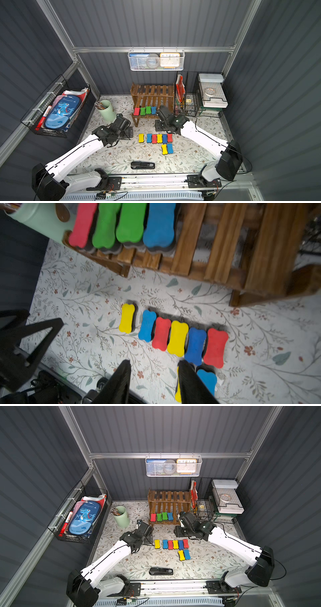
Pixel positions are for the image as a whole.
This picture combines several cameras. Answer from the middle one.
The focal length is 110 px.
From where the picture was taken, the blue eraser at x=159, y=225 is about 132 millimeters away.
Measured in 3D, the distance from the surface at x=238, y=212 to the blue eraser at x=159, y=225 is 87 millimeters.
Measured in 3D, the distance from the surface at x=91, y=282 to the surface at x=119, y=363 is 252 millimeters.
